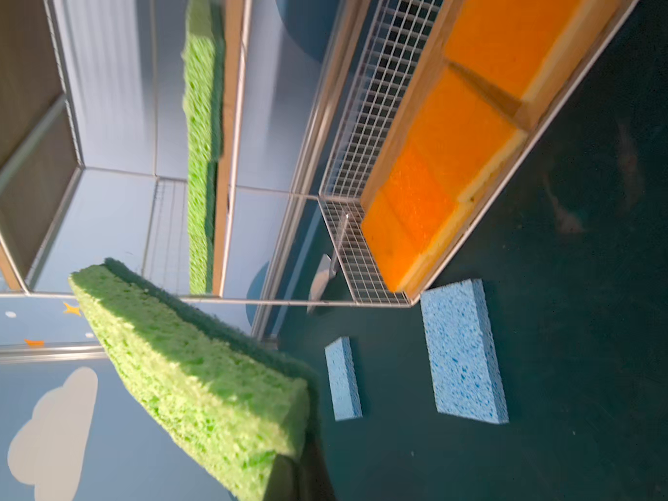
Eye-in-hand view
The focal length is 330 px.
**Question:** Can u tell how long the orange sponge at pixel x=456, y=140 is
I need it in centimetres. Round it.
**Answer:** 20 cm

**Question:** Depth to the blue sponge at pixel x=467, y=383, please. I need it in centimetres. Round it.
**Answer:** 32 cm

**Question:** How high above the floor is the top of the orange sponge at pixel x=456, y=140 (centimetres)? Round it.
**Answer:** 4 cm

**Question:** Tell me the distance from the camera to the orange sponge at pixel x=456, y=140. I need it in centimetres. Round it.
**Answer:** 30 cm

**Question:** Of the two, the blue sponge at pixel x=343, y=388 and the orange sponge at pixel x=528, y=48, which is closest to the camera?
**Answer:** The orange sponge

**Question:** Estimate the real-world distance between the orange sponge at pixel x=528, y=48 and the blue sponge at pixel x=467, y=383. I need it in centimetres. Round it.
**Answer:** 27 cm

